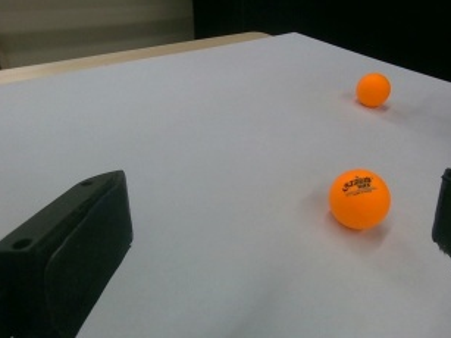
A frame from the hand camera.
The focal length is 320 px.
the plain ball at pixel column 373, row 90 width across: 40 millimeters
the plain ball at pixel column 373, row 90 distance from viewpoint: 374 millimeters
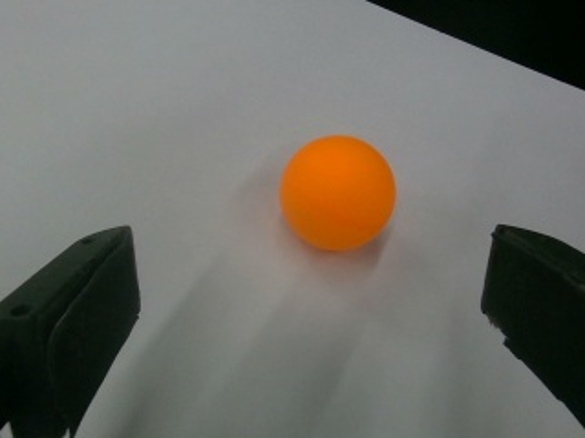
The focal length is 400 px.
the ball at pixel column 339, row 192 width across: 38 millimeters
the ball at pixel column 339, row 192 distance from viewpoint: 124 millimeters
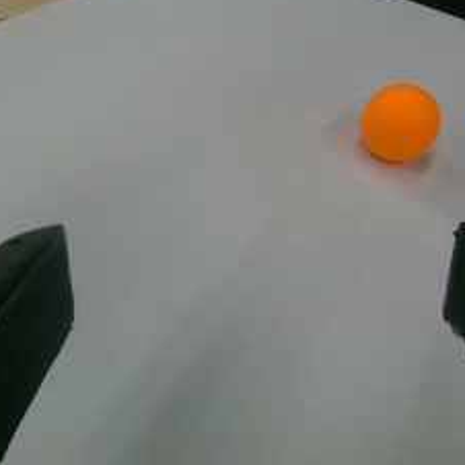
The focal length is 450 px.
the ball at pixel column 400, row 122 distance from viewpoint: 222 millimeters
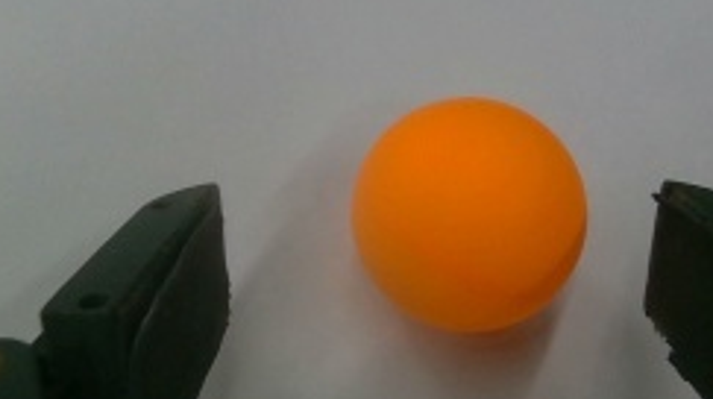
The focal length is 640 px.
the small orange plastic ball at pixel column 470, row 212 distance from viewpoint: 96 millimeters
